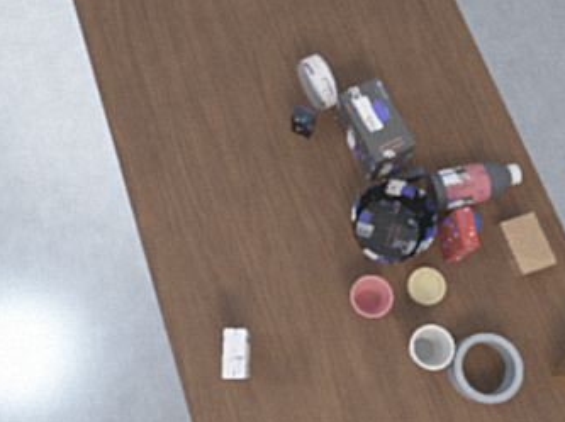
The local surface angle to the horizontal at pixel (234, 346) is 1°.
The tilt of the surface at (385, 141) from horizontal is 0°.
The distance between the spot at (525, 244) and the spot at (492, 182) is 10.5 cm.
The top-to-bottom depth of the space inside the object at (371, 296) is 5.0 cm.
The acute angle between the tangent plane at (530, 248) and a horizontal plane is 0°.
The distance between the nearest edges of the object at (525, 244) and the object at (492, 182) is 4.0 cm.
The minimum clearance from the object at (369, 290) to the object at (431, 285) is 4.1 cm.
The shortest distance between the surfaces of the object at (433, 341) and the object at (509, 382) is 1.5 cm.
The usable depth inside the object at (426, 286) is 0.9 cm.
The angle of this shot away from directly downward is 14°.
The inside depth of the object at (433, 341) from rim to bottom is 7.1 cm.
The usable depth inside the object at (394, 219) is 7.4 cm.
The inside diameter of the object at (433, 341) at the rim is 5.3 cm.
